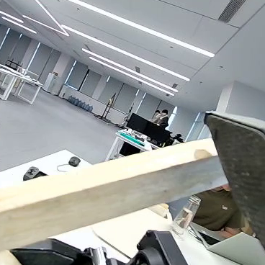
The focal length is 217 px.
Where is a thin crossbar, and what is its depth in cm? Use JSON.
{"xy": [96, 192], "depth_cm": 9.7}
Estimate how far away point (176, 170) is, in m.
0.10
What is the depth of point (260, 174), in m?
0.07
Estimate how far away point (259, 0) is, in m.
2.25
